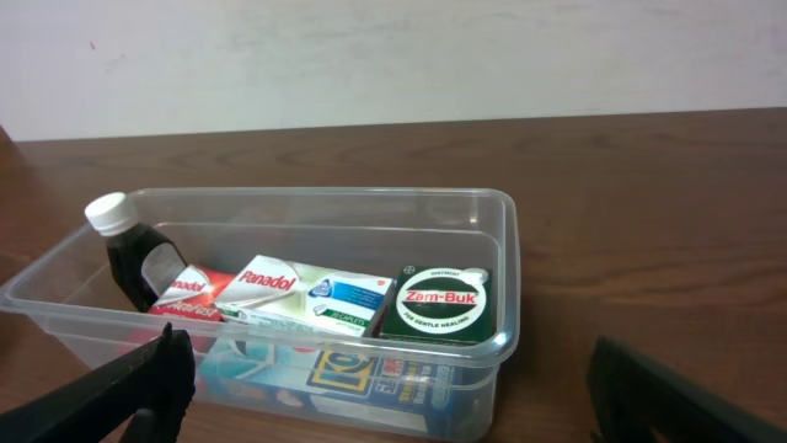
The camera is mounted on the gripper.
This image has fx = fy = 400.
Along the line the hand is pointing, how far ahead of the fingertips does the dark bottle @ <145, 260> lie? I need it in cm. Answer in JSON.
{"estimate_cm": 19.8}

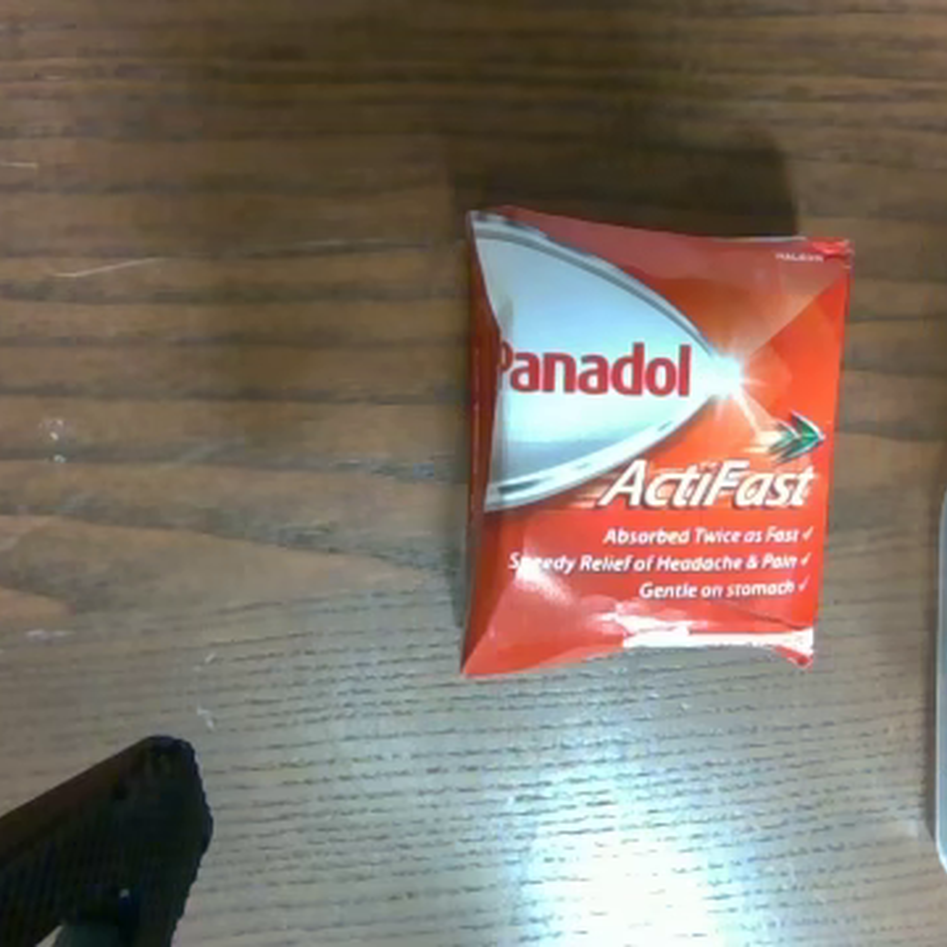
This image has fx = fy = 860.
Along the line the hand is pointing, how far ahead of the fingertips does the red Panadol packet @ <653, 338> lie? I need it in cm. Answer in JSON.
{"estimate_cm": 7.3}

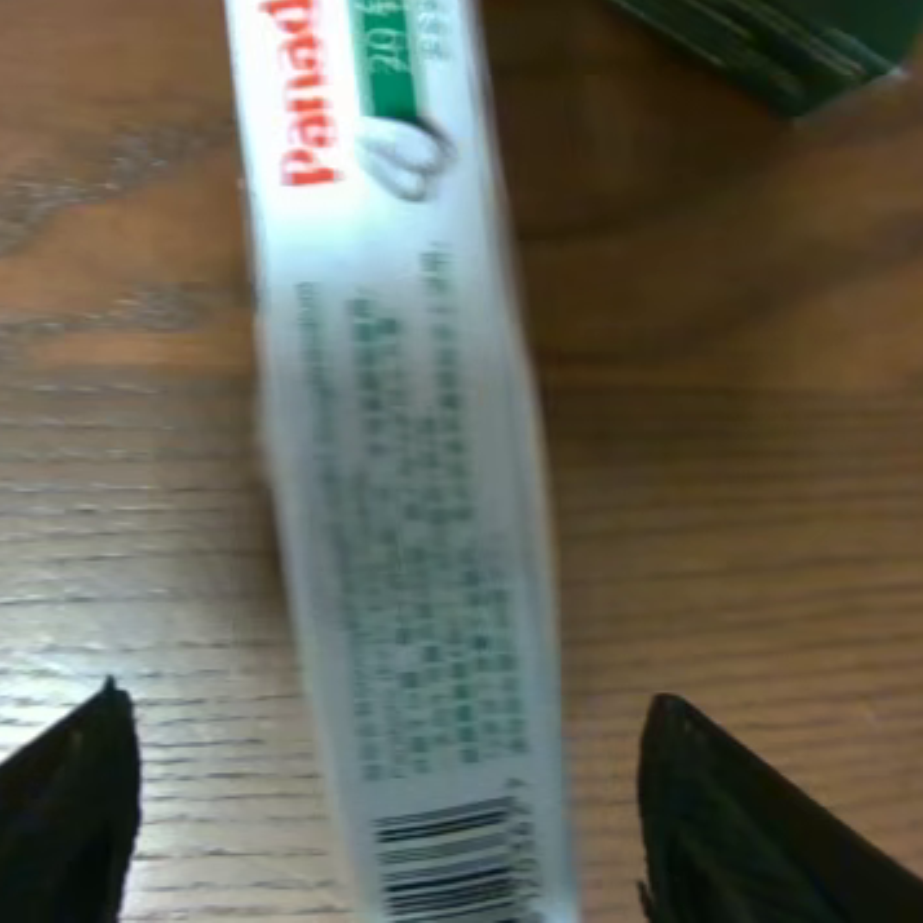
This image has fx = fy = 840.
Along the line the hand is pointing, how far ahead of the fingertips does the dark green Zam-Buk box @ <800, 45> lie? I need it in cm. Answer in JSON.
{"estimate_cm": 5.6}

